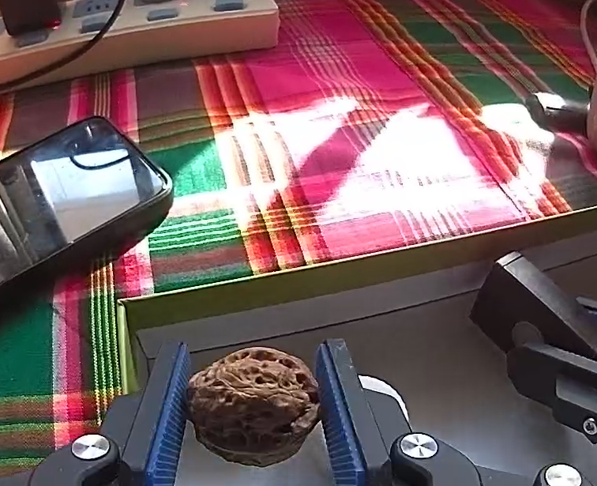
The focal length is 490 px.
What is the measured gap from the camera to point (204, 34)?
0.875ft

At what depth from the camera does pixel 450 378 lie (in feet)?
0.503

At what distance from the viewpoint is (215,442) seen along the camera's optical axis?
100 millimetres

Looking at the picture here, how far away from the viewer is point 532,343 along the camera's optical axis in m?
0.132

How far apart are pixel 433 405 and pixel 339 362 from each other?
5.8cm

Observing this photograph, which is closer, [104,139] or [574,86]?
[104,139]

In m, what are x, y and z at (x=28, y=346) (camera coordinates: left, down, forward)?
(0.093, 0.037, 0.149)

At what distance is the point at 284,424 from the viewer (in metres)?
0.097

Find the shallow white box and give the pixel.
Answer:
[410,246]

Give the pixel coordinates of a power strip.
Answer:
[85,28]

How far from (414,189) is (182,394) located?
0.144 m

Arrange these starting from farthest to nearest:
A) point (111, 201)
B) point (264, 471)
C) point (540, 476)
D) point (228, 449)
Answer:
point (111, 201), point (264, 471), point (228, 449), point (540, 476)

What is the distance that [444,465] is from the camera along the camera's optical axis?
0.246 ft

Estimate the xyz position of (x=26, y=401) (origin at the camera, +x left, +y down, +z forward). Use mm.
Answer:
(88, 53, 136)

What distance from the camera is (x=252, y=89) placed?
254 millimetres

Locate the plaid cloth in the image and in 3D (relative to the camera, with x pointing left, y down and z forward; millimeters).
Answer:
(329, 135), at (-15, -52, 231)

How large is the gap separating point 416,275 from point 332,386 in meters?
0.065

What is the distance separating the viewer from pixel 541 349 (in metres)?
0.128

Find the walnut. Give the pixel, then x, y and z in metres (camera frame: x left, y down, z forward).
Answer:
(253, 412), at (0.009, 0.035, 0.097)

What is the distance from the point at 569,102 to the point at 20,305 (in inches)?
12.39

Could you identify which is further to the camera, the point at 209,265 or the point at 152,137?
the point at 152,137
